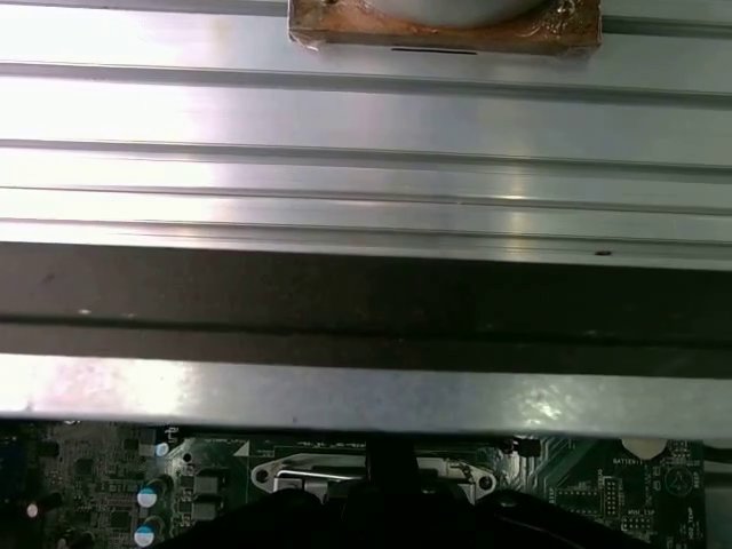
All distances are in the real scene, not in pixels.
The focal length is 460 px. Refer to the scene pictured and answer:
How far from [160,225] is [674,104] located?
0.271 m

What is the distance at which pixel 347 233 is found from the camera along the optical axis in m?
0.228

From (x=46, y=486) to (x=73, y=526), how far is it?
0.020 meters

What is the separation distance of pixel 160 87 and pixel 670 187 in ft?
0.870

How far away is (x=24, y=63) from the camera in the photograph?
0.226m

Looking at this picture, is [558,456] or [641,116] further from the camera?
[641,116]

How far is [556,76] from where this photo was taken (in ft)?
0.762

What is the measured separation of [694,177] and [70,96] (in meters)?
0.321

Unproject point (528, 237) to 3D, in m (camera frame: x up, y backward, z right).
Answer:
(0.021, -0.231, 0.084)

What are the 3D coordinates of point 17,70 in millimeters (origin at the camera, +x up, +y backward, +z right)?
(105, -226, -174)

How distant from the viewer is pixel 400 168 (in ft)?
0.749

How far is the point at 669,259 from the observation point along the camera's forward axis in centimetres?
23.1

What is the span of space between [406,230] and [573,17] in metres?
0.137

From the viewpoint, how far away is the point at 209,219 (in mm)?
227

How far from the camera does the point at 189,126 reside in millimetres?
227

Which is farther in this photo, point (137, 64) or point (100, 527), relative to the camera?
point (137, 64)

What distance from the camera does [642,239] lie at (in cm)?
23.1

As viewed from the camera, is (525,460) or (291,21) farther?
(291,21)

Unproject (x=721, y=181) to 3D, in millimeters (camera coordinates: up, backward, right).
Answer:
(51, -232, 185)

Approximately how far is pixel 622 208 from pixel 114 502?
273 mm

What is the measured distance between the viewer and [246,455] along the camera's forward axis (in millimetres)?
190
